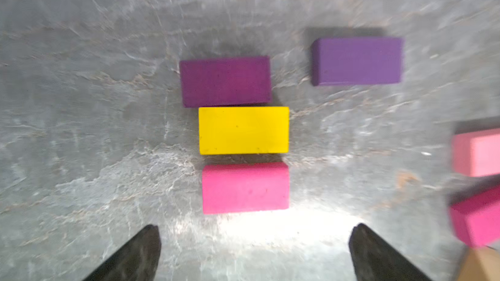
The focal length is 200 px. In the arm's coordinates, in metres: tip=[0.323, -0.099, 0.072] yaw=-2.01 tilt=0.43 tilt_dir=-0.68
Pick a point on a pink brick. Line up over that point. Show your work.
Pink brick: pixel (246, 188)
Spot straight below the gripper: (246, 194)
Offset right in the picture: about 0.000 m
Offset up in the picture: about 0.003 m
Picture right, in the arm's axes = (cos(yaw), sin(yaw)) = (cos(-2.01), sin(-2.01)) = (-0.425, -0.905)
Picture up, in the arm's axes = (-sin(yaw), cos(yaw)) = (0.905, -0.425)
Move = offset right * picture right + offset up * picture up = 0.000 * (-0.425, -0.905) + 0.003 * (0.905, -0.425) = (0.003, -0.001) m
Target = tip + move = (0.323, -0.099) + (0.003, -0.001) = (0.326, -0.100) m
Length of the move = sqrt(0.003^2 + (-0.001)^2) = 0.003 m
Lined up to begin with (within 0.02 m)? 0.003 < 0.02, so yes
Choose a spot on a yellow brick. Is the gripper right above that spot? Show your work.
Yellow brick: pixel (243, 130)
Spot straight below the gripper: (246, 194)
Offset right in the picture: about -0.001 m
Offset up in the picture: about 0.040 m
Picture right, in the arm's axes = (cos(yaw), sin(yaw)) = (cos(-2.01), sin(-2.01)) = (-0.425, -0.905)
Picture up, in the arm's axes = (-sin(yaw), cos(yaw)) = (0.905, -0.425)
Move = offset right * picture right + offset up * picture up = -0.001 * (-0.425, -0.905) + 0.040 * (0.905, -0.425) = (0.037, -0.016) m
Target = tip + move = (0.323, -0.099) + (0.037, -0.016) = (0.360, -0.115) m
Length of the move = sqrt(0.037^2 + (-0.016)^2) = 0.040 m
Lined up (within 0.02 m)? 0.040 >= 0.02, so no
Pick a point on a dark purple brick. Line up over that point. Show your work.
Dark purple brick: pixel (225, 81)
Spot straight below the gripper: (246, 194)
Offset right in the picture: about -0.013 m
Offset up in the picture: about 0.070 m
Picture right, in the arm's axes = (cos(yaw), sin(yaw)) = (cos(-2.01), sin(-2.01)) = (-0.425, -0.905)
Picture up, in the arm's axes = (-sin(yaw), cos(yaw)) = (0.905, -0.425)
Move = offset right * picture right + offset up * picture up = -0.013 * (-0.425, -0.905) + 0.070 * (0.905, -0.425) = (0.069, -0.018) m
Target = tip + move = (0.323, -0.099) + (0.069, -0.018) = (0.392, -0.117) m
Length of the move = sqrt(0.069^2 + (-0.018)^2) = 0.071 m
Lined up to begin with (within 0.02 m)? 0.071 >= 0.02, so no
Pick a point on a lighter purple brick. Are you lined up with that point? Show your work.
Lighter purple brick: pixel (356, 61)
Spot straight below the gripper: (246, 194)
Offset right in the picture: about 0.074 m
Offset up in the picture: about 0.083 m
Picture right, in the arm's axes = (cos(yaw), sin(yaw)) = (cos(-2.01), sin(-2.01)) = (-0.425, -0.905)
Picture up, in the arm's axes = (-sin(yaw), cos(yaw)) = (0.905, -0.425)
Move = offset right * picture right + offset up * picture up = 0.074 * (-0.425, -0.905) + 0.083 * (0.905, -0.425) = (0.044, -0.102) m
Target = tip + move = (0.323, -0.099) + (0.044, -0.102) = (0.367, -0.201) m
Length of the move = sqrt(0.044^2 + (-0.102)^2) = 0.111 m
Lined up (within 0.02 m)? 0.111 >= 0.02, so no
